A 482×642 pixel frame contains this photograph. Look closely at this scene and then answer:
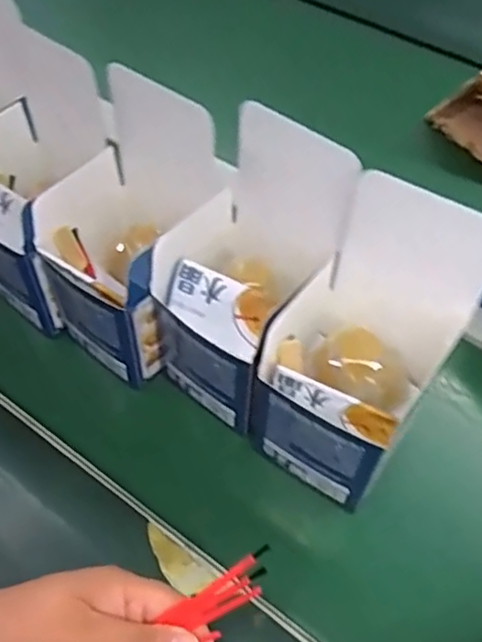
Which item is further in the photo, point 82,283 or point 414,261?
point 82,283

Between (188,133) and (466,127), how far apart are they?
319 millimetres

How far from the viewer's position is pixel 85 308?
433mm

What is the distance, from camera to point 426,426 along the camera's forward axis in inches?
18.06

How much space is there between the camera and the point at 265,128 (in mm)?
389

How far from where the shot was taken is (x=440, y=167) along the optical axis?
2.220 feet

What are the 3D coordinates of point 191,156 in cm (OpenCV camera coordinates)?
(-3.3, -10.7, 44.9)

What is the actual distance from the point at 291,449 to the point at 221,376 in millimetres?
64

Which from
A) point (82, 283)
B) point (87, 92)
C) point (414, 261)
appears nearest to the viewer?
point (414, 261)

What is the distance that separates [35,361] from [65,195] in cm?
13.3

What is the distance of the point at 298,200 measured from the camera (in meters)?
0.40

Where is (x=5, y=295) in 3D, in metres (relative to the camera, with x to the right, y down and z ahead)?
(-0.184, -0.020, 0.511)

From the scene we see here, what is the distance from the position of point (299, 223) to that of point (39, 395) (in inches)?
9.25

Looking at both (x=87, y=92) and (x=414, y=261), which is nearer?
(x=414, y=261)

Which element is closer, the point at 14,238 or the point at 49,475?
the point at 49,475

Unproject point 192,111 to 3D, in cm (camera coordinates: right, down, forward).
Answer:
(-3.0, -12.4, 41.3)

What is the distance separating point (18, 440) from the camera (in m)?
0.45

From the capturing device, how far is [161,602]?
32.5cm

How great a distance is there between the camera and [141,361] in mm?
457

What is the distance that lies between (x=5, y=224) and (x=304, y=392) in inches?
9.94

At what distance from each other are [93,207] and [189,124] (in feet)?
0.30

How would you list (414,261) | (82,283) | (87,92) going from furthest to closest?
(87,92) → (82,283) → (414,261)

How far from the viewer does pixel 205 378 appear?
0.44 meters
